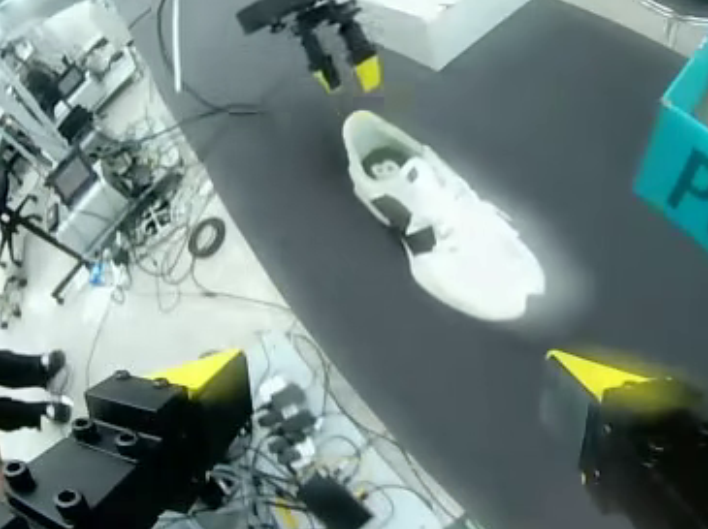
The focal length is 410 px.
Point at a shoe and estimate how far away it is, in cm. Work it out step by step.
Pixel: (468, 258)
Edge pixels: (406, 250), (466, 182)
Apparent size = sqrt((466 - 406)**2 + (250 - 182)**2) = 91 px
Actual size ~ 9.6 cm
Depth = focal length * actual size / apparent size = 410 * 9.6 / 91 = 43.3 cm
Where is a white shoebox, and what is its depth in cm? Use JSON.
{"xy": [425, 22], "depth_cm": 56.4}
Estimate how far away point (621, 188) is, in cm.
46.1
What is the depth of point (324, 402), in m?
1.056
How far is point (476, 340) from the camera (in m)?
0.420
